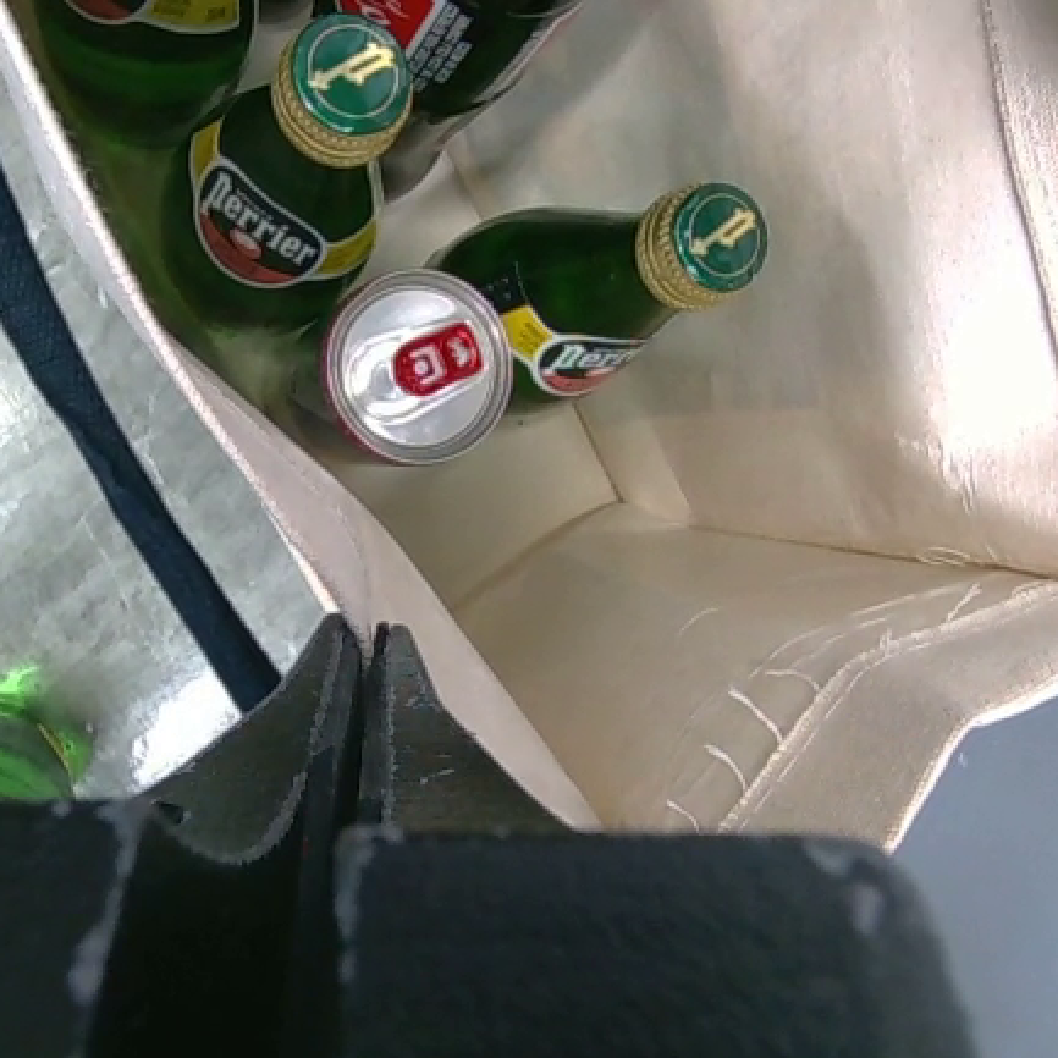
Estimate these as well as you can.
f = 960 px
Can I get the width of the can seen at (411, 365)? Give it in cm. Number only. 5.3
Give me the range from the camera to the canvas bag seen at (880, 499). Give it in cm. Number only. 24.8
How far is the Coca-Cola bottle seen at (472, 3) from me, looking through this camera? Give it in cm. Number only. 21.4
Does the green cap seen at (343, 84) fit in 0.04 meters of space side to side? Yes.
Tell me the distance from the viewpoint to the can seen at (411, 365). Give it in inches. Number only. 10.0
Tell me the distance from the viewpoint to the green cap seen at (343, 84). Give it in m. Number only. 0.192
